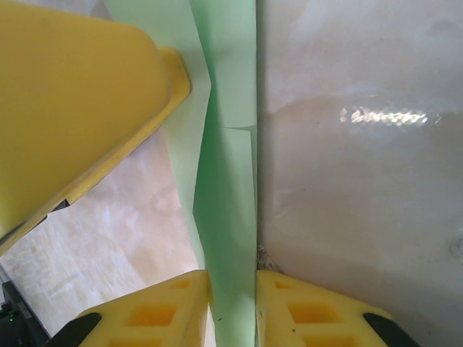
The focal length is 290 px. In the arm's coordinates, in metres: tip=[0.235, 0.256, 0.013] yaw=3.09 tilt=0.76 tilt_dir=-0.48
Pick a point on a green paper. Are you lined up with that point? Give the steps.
Green paper: at (166, 19)
Going straight down, the gripper lands at: (237, 281)
Error right in the picture ≈ -0.024 m
Error up in the picture ≈ 0.085 m
Picture right, in the arm's axes = (cos(yaw), sin(yaw)) = (cos(3.09), sin(3.09)) = (-0.999, 0.052)
Picture up, in the arm's axes = (-sin(yaw), cos(yaw)) = (-0.052, -0.999)
Move = error right × picture right + error up × picture up = -0.024 × (-0.999, 0.052) + 0.085 × (-0.052, -0.999) = (0.020, -0.086) m
Target = tip + move = (0.235, 0.256) + (0.020, -0.086) = (0.255, 0.170) m
Distance to move = √(0.020² + (-0.086)²) = 0.088 m
Lined up (within 0.02 m)? 0.088 ≥ 0.02, so no
